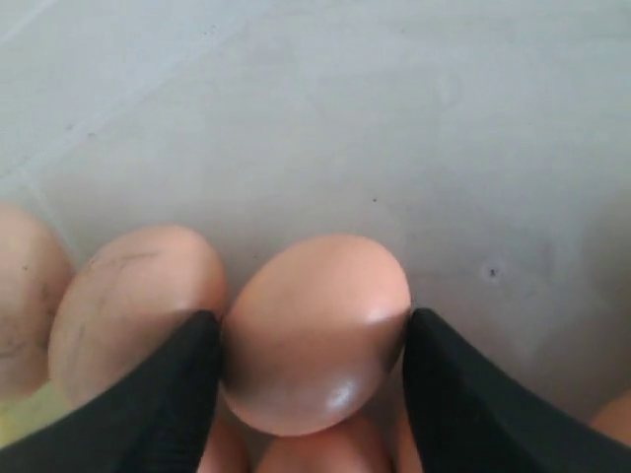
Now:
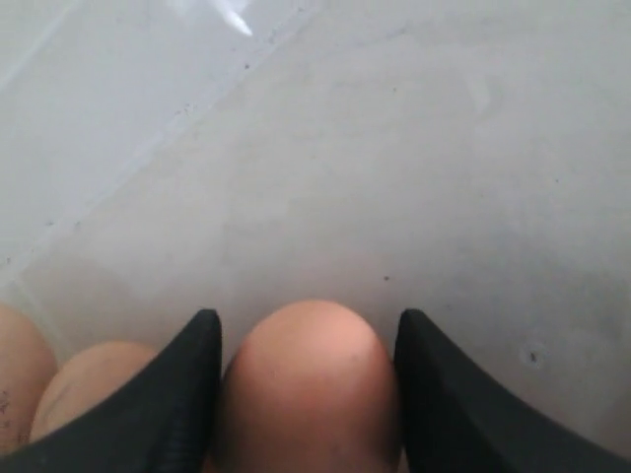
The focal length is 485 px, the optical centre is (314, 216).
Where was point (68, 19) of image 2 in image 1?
out of view
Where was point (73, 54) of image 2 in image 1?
out of view
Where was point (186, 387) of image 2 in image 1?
on the gripper
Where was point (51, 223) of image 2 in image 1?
[68, 128]
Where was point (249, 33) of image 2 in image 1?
out of view
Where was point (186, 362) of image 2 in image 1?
on the gripper
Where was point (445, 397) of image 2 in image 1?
on the gripper
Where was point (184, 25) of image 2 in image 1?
out of view
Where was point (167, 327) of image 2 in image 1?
hidden
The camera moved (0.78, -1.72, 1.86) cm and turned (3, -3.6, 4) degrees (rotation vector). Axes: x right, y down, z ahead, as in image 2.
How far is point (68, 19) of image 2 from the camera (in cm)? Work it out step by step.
Match in image 1: out of view, so can't triangulate
Depth by eye ≈ 14.0 cm
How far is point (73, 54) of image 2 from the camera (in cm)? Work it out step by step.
Match in image 1: out of view, so can't triangulate
Depth by eye ≈ 14.1 cm
